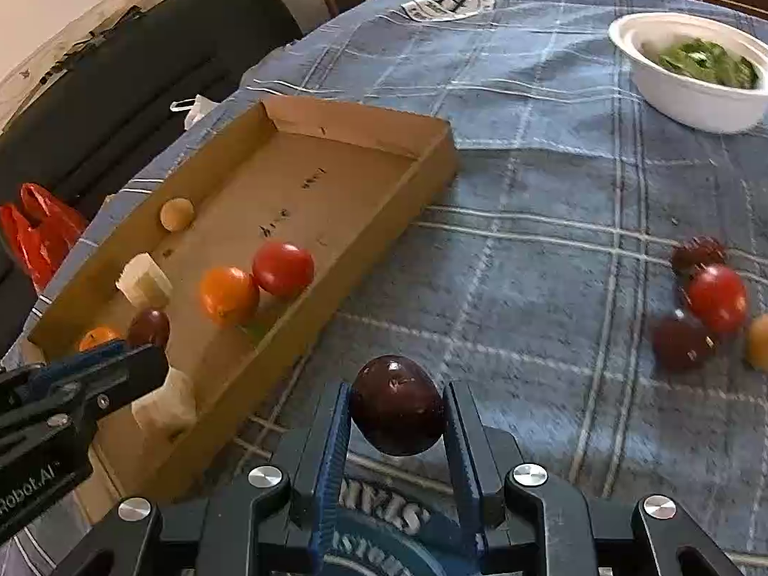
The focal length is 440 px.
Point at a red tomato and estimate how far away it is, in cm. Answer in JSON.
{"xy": [283, 270], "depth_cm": 23.0}
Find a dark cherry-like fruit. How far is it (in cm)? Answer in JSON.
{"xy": [395, 399], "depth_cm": 11.0}
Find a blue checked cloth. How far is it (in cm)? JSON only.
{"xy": [529, 286], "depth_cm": 21.3}
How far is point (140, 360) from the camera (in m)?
0.148
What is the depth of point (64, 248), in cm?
85.5
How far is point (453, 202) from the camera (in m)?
0.265
